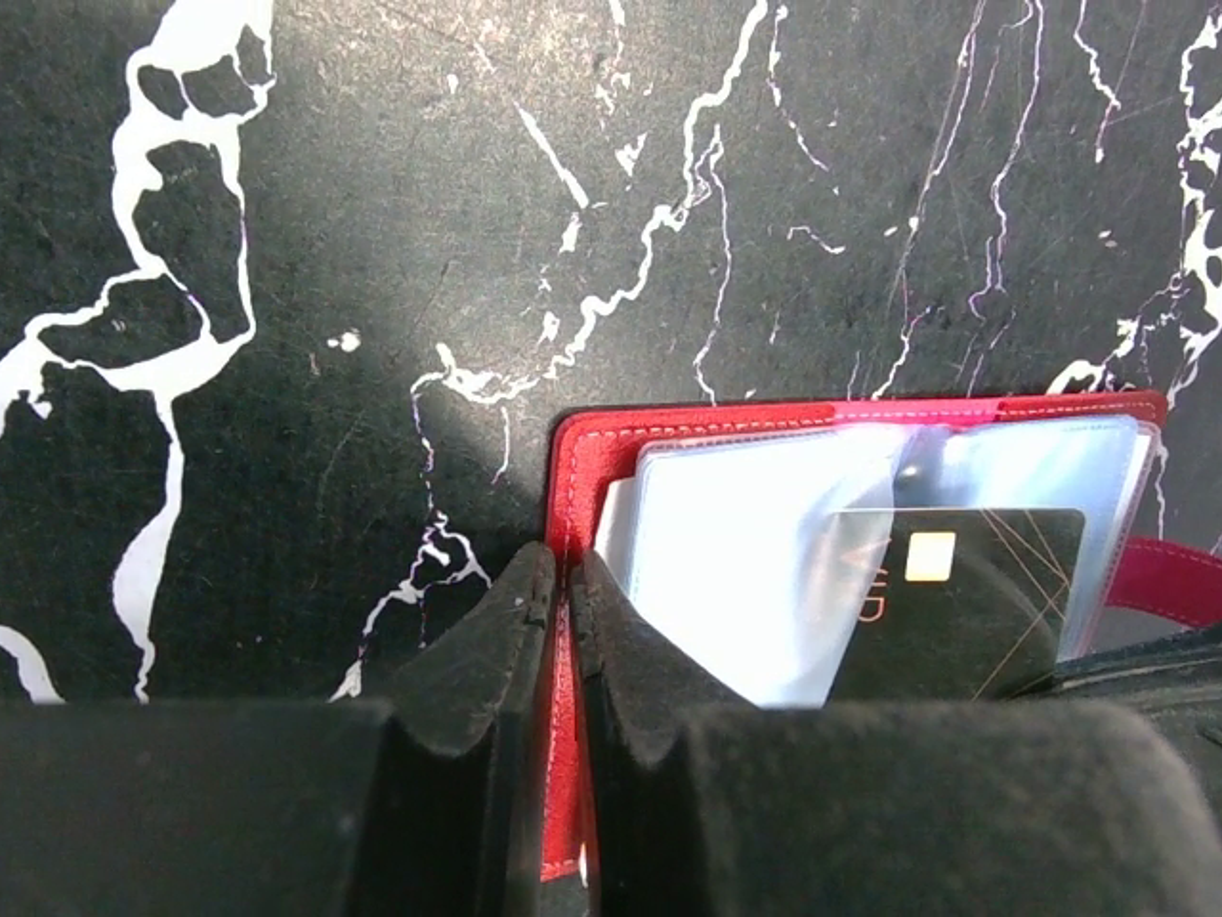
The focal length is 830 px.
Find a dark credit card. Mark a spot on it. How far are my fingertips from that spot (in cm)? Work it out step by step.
Where the fingertips would meet: at (558, 565), depth ≈ 14.9 cm
Dark credit card: at (959, 625), depth ≈ 17.4 cm
Forward = object depth - fingertip depth = 17.4 - 14.9 = 2.5 cm
Right of the fingertips ≈ 8.4 cm
Down from the fingertips ≈ 1.6 cm
Straight-line distance = √(forward² + right² + down²) = √(2.5² + 8.4² + 1.6²) = 8.9 cm
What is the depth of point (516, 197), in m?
0.124
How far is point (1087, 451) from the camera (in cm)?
18.8
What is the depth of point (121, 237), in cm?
10.6
